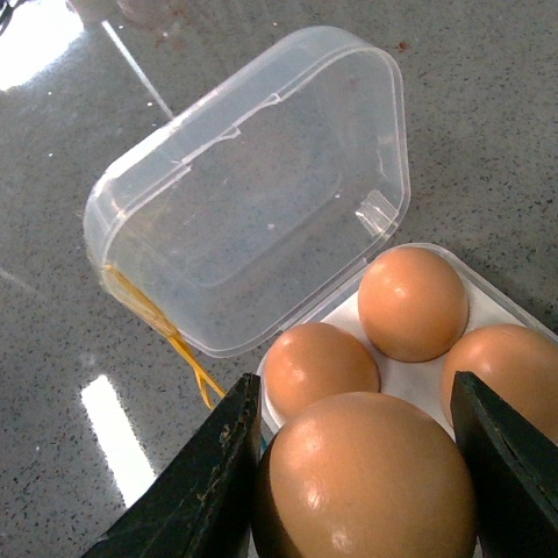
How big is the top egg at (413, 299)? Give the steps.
Physical size ≈ 4.4 cm
Edges: (413, 247), (413, 362)
Size in the image = 362 - 247 = 115 px
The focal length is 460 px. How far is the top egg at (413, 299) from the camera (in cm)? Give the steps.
Depth = focal length · physical size / size in the image = 460 · 4.4 / 115 = 17.6 cm
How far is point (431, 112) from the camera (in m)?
0.29
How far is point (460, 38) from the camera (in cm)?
31.6
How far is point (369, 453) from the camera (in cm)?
7.6
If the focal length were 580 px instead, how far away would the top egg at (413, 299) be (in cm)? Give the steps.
Depth = focal length · physical size / size in the image = 580 · 4.4 / 115 = 22.2 cm
